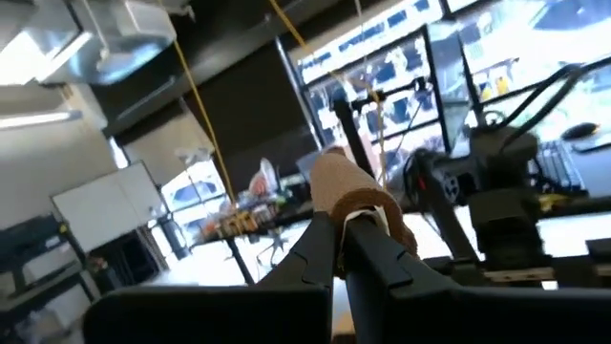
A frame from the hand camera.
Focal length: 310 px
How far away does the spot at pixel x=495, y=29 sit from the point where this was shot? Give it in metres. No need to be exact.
It's about 2.6 m away.
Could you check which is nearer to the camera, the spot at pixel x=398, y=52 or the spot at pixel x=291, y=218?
The spot at pixel x=291, y=218 is nearer.
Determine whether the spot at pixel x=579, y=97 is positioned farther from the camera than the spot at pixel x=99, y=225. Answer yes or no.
no
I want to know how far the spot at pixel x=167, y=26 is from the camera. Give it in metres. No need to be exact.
About 3.1 m.
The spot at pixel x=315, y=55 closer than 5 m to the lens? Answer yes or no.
yes
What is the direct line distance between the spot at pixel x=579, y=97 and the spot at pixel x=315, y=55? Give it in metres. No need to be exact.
approx 2.3 m
